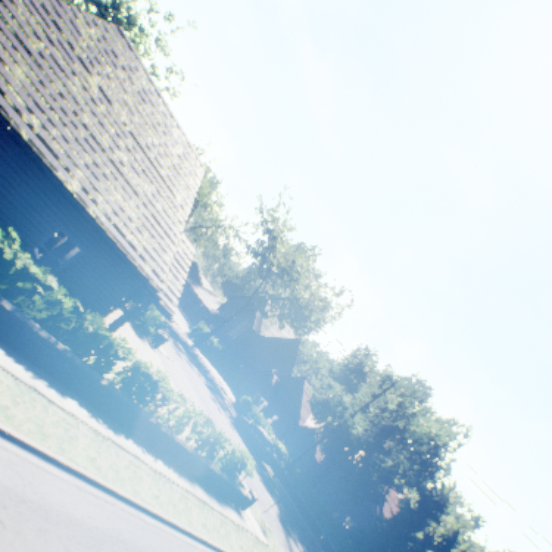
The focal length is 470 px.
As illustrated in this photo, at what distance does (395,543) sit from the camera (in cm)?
3259

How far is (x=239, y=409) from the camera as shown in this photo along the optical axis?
43.1 metres

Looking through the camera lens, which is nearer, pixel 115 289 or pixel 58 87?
pixel 58 87

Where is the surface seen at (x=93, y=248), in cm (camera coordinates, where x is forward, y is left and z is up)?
(1454, 557, 75)

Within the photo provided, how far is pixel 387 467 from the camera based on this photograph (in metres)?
37.0

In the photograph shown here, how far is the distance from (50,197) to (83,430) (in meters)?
6.48

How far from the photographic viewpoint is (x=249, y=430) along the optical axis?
35.6m

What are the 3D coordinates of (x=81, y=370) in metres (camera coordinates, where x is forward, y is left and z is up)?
(12.62, 5.37, -2.65)

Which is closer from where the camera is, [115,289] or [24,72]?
[24,72]

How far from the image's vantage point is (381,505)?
41.0 m

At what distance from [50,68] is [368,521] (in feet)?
133

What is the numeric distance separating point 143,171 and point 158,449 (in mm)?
9472

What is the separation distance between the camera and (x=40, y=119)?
12954 mm

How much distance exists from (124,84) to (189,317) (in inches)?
2270

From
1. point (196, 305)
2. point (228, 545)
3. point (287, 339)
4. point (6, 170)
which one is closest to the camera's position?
point (6, 170)

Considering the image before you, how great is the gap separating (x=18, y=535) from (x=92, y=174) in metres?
10.3

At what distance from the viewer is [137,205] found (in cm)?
1592

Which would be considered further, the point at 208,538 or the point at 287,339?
the point at 287,339

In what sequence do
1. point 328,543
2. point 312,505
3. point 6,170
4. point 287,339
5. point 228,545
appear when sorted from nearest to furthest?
point 6,170 → point 228,545 → point 328,543 → point 312,505 → point 287,339

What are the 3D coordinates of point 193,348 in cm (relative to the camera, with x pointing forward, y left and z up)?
(4890, 873, -784)

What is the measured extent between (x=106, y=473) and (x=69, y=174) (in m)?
8.11

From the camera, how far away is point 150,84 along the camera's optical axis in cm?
1819

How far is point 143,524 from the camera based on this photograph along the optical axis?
10668mm
